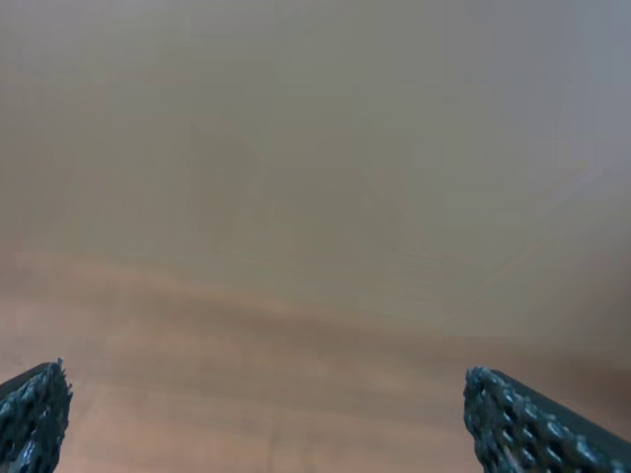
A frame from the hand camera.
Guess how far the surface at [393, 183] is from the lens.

About 63.7 cm

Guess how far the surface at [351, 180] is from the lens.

About 62.5 cm

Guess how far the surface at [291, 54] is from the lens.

About 55.7 cm

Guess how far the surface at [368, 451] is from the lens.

About 42.0 cm

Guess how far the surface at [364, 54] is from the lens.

About 57.2 cm

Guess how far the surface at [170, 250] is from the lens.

About 61.4 cm

